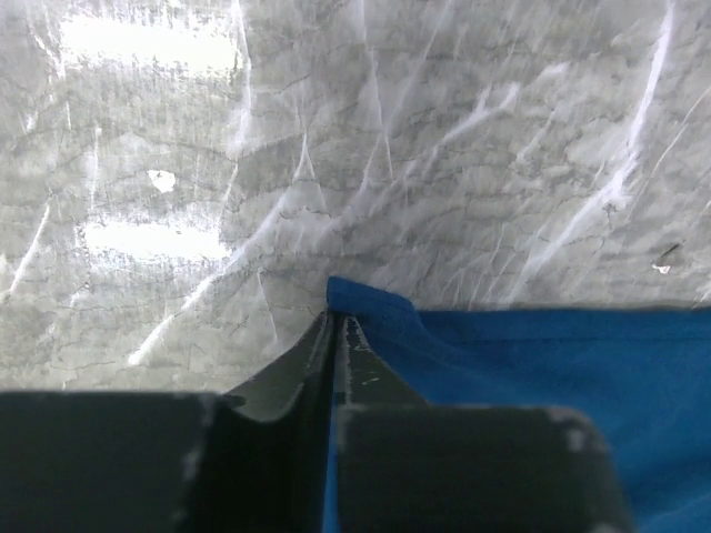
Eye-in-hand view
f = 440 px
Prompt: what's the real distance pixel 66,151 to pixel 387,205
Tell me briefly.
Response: Measured point to point, pixel 66,151 and pixel 387,205 are 93 millimetres apart.

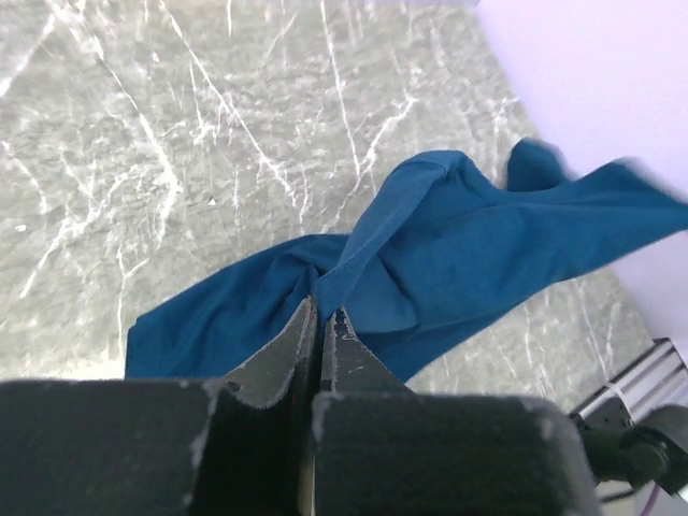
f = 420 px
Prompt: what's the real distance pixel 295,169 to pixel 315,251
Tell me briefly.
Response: Measured point to point, pixel 295,169 and pixel 315,251 are 119 millimetres apart.

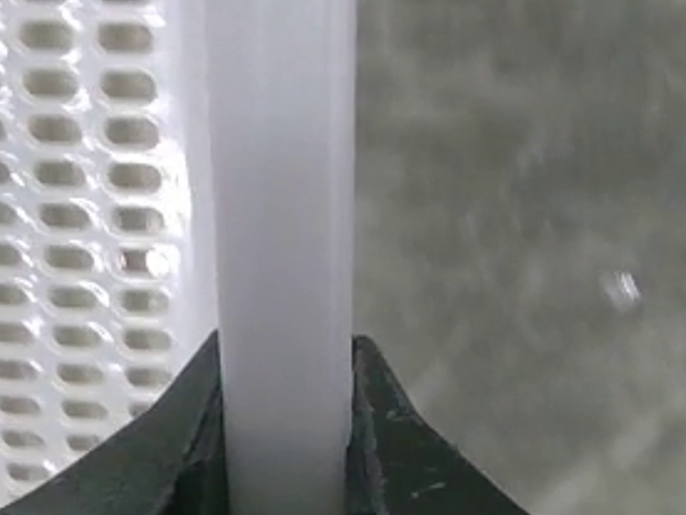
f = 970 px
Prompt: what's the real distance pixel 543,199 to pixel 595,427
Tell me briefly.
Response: Measured point to point, pixel 543,199 and pixel 595,427 are 57 millimetres apart.

